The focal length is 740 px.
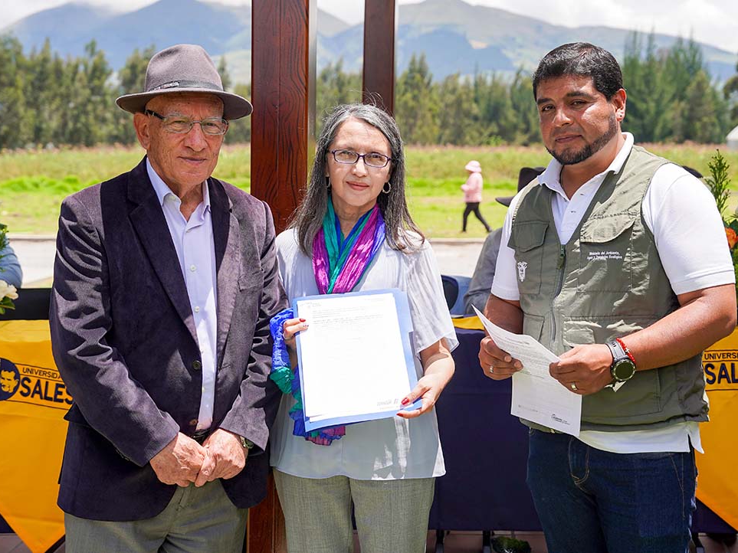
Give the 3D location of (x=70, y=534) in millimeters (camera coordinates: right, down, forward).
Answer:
(-763, 658, 1914)

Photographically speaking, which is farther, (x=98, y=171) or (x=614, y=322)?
(x=98, y=171)

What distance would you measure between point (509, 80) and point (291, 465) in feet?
111

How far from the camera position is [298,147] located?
2.60 m

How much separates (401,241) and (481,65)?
67446mm

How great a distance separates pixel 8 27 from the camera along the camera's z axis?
4945 cm

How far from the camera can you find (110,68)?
108ft

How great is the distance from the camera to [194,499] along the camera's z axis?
6.37 feet

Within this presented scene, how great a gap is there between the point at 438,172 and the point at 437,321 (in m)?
24.7

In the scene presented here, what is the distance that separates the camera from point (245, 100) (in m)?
2.02

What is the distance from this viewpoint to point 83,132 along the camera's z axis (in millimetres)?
29996

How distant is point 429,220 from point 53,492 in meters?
19.9

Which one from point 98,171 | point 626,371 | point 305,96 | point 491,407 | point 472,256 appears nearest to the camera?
point 626,371

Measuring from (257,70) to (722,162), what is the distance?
2.10 m

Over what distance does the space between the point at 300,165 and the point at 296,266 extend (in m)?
0.60

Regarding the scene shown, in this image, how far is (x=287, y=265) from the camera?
2.15 metres

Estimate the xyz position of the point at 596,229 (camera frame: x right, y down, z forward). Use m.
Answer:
(0.57, -0.12, 1.84)

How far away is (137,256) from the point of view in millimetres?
1829

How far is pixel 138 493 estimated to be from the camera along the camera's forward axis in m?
1.85

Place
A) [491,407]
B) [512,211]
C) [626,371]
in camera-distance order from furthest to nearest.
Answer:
[491,407] > [512,211] > [626,371]

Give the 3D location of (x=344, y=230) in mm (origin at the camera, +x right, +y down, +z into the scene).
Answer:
(-70, -133, 2140)

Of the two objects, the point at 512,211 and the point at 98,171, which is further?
the point at 98,171

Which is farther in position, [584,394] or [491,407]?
[491,407]
